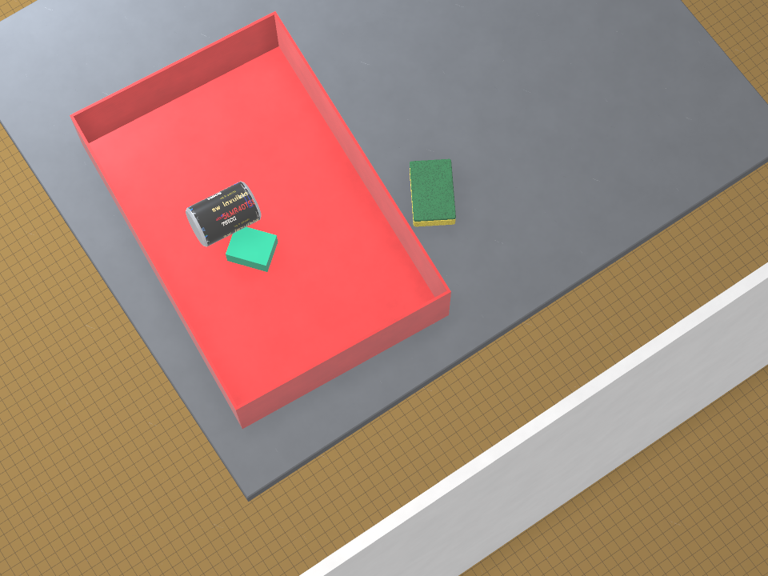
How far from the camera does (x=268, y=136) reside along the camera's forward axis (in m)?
2.85

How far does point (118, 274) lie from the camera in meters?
2.77

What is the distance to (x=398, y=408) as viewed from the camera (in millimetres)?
3429

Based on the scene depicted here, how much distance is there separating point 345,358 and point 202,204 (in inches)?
14.11

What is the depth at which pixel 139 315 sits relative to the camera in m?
2.75

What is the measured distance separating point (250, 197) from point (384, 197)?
0.739ft

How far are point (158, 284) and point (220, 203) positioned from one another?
18.9 centimetres

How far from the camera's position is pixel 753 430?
3408mm

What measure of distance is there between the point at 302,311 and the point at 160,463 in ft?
2.62

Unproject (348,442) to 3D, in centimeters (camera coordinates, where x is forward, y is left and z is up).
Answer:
(340.5, 7.5, -32.6)

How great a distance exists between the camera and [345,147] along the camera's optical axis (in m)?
2.82

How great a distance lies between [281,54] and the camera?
2.91 metres

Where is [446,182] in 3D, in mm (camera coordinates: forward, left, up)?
(2793, -109, 184)

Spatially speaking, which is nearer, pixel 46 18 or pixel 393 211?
pixel 393 211

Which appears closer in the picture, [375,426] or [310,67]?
[310,67]

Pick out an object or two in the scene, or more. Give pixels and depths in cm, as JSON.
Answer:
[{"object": "sponge", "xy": [432, 193], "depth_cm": 278.6}, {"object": "can", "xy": [223, 214], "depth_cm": 269.5}]

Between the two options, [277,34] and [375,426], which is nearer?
[277,34]

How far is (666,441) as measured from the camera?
3.40m
